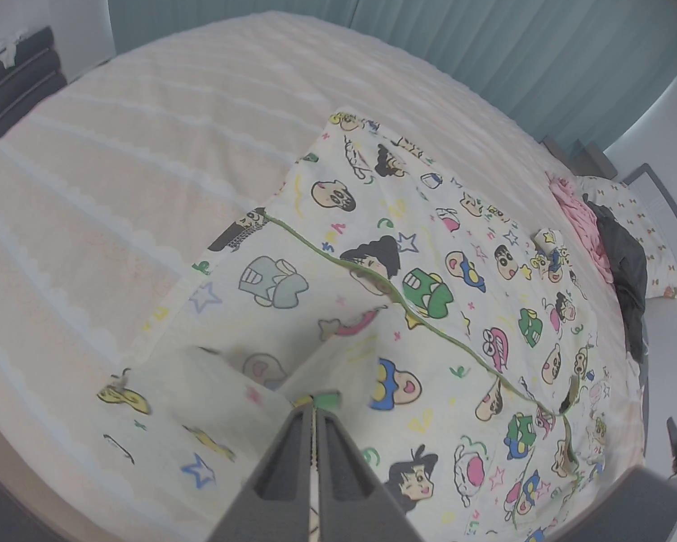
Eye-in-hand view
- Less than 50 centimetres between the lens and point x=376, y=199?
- yes
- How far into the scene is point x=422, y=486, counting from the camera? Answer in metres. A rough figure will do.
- Estimated at 0.13 metres.
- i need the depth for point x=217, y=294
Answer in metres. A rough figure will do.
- Looks like 0.15 metres.
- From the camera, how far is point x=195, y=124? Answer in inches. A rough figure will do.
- Roughly 8 inches.
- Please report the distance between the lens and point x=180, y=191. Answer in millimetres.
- I'd estimate 171 millimetres.
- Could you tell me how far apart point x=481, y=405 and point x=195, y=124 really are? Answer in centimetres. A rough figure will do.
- Close to 41 centimetres.
